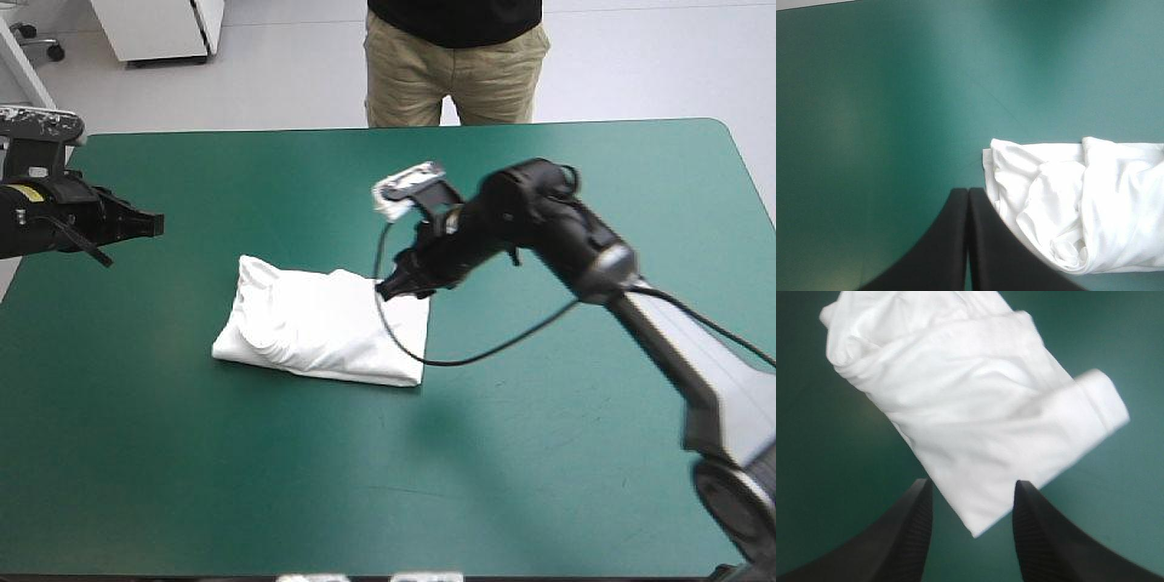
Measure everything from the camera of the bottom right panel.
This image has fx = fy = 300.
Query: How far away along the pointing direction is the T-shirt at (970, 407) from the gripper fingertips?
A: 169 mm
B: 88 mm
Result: A
